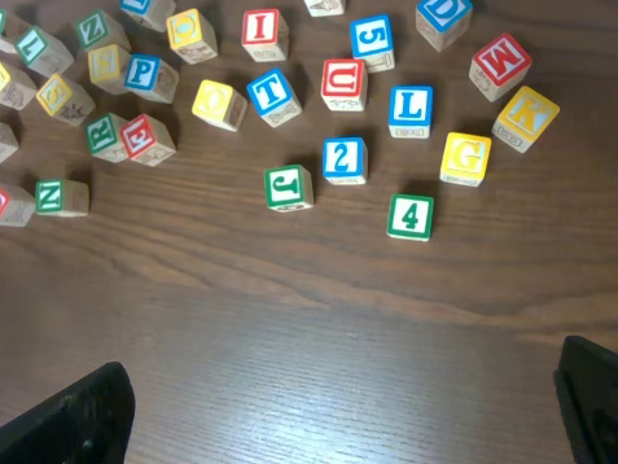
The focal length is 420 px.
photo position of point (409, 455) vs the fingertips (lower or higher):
Lower
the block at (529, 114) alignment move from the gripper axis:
Right by 13.6 centimetres, then up by 2.5 centimetres
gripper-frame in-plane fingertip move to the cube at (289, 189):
Left by 3.3 centimetres, then down by 3.4 centimetres
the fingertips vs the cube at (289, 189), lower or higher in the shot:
Lower
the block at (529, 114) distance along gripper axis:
22.5 centimetres
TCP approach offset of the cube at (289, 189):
23.4 centimetres
